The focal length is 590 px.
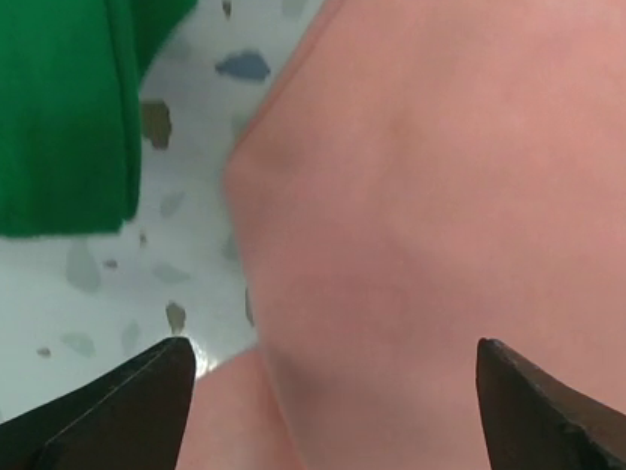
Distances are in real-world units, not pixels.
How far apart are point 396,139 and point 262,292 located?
0.233 ft

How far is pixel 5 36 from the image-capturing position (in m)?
0.10

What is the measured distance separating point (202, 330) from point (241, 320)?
15mm

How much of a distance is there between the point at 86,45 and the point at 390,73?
117mm

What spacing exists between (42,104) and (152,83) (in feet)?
0.37

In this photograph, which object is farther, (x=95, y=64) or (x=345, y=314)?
(x=345, y=314)

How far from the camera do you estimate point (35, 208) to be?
0.11 metres

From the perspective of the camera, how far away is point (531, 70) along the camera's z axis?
19.4 cm

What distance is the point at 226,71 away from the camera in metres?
0.21

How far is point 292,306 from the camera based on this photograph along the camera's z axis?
0.21 m

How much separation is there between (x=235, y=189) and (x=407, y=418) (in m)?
0.10

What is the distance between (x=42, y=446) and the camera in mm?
83

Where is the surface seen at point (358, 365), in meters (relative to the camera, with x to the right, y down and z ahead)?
(0.016, 0.045, 0.203)

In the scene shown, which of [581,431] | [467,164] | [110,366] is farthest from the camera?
[110,366]

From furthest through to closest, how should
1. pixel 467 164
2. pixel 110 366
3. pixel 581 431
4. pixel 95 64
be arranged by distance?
1. pixel 110 366
2. pixel 467 164
3. pixel 95 64
4. pixel 581 431

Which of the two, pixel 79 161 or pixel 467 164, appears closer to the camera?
pixel 79 161

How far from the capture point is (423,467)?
19.9cm

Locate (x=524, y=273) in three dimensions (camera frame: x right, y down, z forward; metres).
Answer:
(0.072, 0.013, 0.194)

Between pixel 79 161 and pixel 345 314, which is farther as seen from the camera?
pixel 345 314

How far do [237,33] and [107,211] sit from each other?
11.2 centimetres

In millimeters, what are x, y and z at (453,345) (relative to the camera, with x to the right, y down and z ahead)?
(48, 38, 198)

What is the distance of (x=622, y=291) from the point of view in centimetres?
18.8

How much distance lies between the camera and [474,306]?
0.20 metres
